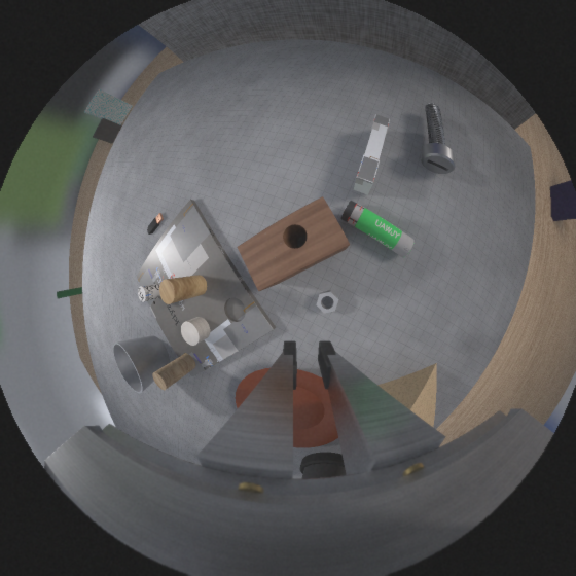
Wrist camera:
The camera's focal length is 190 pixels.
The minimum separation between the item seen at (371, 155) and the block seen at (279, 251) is 0.039 m.
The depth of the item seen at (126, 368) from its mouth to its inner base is 0.069 m.
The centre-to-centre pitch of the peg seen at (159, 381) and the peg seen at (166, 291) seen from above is 0.121 m.
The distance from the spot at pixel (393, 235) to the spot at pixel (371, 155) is 0.075 m.
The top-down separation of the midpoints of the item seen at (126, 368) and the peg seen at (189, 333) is 0.146 m.
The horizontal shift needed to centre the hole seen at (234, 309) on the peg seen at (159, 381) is 0.126 m.
